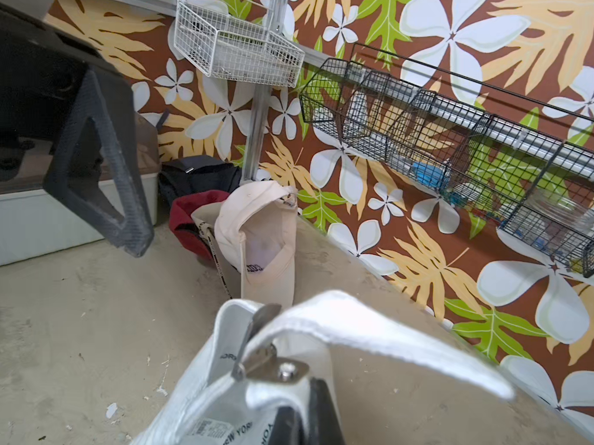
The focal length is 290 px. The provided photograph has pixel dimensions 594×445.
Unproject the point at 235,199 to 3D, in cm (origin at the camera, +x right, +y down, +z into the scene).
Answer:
(-10.9, -3.7, 52.4)

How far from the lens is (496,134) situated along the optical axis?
1.696 feet

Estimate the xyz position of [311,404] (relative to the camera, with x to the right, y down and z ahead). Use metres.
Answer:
(0.004, 0.048, 0.080)

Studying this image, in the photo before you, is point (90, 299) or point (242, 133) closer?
point (90, 299)

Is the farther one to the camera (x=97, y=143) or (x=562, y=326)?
(x=562, y=326)

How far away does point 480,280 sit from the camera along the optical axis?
61.4 cm

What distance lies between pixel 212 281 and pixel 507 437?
22.58 inches

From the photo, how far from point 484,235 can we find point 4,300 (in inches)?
33.36

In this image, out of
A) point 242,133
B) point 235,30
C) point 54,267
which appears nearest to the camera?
point 54,267

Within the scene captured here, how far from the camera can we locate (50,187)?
6.06 inches

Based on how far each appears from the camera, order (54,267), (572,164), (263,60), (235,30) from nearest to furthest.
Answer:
(572,164)
(54,267)
(263,60)
(235,30)

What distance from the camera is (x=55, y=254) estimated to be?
539mm

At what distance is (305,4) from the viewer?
760mm

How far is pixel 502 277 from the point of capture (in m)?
0.58

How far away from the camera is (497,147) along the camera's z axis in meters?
0.54

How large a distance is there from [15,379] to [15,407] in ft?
0.12

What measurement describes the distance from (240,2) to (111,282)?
26.68 inches

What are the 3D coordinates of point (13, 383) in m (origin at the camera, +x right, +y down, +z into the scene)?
(-0.357, 0.190, 0.364)

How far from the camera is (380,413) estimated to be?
441 millimetres

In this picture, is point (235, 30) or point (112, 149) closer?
point (112, 149)

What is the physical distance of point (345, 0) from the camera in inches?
27.00

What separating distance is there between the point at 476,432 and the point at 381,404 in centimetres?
16.5

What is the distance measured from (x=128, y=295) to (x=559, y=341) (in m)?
0.80
